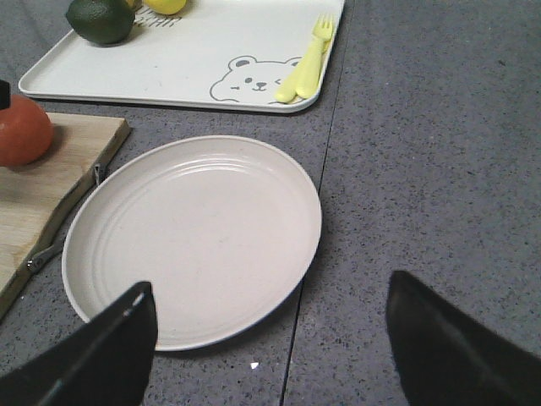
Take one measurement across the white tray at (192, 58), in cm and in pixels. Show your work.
Physical span ≈ 37.5 cm
Opposite edges: (44, 56), (328, 56)
Apparent span = 328 - 44 = 284 px
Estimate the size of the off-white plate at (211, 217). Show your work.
Physical span ≈ 19.3 cm
Opposite edges: (71, 303), (312, 182)
Apparent span = sqrt((312 - 71)^2 + (303 - 182)^2) = 270 px
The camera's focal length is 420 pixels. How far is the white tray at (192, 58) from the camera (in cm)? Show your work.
Distance from the camera = focal length * physical span / apparent span = 420 * 37.5 / 284 = 55.5 cm
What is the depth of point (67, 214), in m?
0.373
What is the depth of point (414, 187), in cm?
35.0
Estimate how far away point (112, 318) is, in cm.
9.1
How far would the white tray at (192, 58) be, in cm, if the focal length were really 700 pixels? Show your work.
Distance from the camera = focal length * physical span / apparent span = 700 * 37.5 / 284 = 92.4 cm
